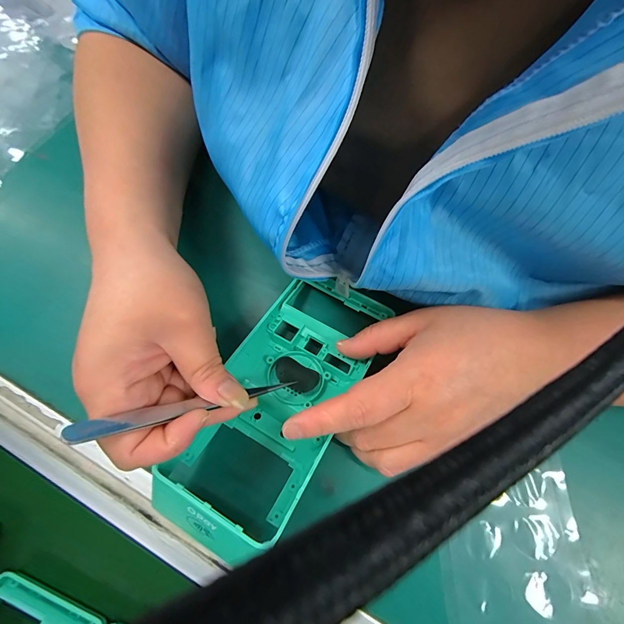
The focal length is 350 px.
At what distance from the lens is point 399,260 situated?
7.27 inches

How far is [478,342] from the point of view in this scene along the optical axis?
194 mm

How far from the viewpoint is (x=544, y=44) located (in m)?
0.14

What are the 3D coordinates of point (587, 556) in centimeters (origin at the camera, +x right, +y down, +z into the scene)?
(16.7, 14.8, 21.4)

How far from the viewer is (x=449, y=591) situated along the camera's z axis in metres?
0.21

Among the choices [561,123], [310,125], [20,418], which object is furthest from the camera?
[20,418]

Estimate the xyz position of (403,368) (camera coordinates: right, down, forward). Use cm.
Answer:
(4.9, 3.0, 18.7)

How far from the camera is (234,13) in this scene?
0.16 meters

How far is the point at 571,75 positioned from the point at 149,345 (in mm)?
207

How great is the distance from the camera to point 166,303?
0.569ft

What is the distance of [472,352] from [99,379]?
18.7 cm

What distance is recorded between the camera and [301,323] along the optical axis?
250 mm

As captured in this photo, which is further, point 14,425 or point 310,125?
point 14,425

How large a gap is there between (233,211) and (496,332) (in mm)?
225

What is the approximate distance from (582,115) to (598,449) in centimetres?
21.2

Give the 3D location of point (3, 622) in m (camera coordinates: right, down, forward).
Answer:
(-0.200, 0.201, 0.228)

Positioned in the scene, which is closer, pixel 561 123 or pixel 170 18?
pixel 561 123

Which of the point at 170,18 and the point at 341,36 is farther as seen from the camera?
the point at 170,18

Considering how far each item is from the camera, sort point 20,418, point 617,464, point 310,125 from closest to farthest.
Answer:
point 310,125 → point 617,464 → point 20,418

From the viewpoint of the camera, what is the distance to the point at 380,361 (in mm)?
229

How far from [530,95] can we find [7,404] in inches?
14.58

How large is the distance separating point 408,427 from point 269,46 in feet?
0.65

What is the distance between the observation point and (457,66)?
6.32 inches
